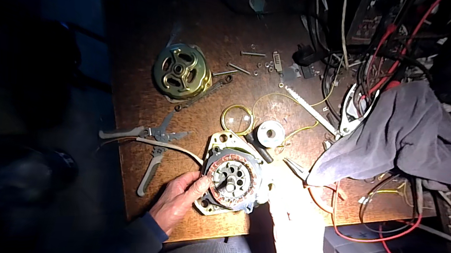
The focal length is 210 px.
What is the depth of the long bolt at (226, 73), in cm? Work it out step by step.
Opposite edges: (212, 75), (238, 71)
Actual size across the view ≈ 5.7 cm
Size in the image = √((238 - 212)² + (75 - 71)²) = 26 px
Distance from the camera = focal length · actual size / size in the image = 210 · 5.7 / 26 = 46.0 cm
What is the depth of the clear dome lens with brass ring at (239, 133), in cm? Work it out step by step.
Opposite edges: (219, 120), (254, 120)
Actual size across the view ≈ 7.5 cm
Size in the image = 254 - 219 = 35 px
Distance from the camera = focal length · actual size / size in the image = 210 · 7.5 / 35 = 45.0 cm
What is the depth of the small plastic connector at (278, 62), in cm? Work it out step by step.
Opposite edges: (275, 51), (279, 73)
Actual size across the view ≈ 5.0 cm
Size in the image = √((279 - 275)² + (73 - 51)²) = 22 px
Distance from the camera = focal length · actual size / size in the image = 210 · 5.0 / 22 = 47.7 cm
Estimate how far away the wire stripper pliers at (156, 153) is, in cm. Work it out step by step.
Opposite edges: (100, 130), (143, 196)
Actual size across the view ≈ 17.6 cm
Size in the image = √((143 - 100)² + (196 - 130)²) = 79 px
Distance from the camera = focal length · actual size / size in the image = 210 · 17.6 / 79 = 46.8 cm
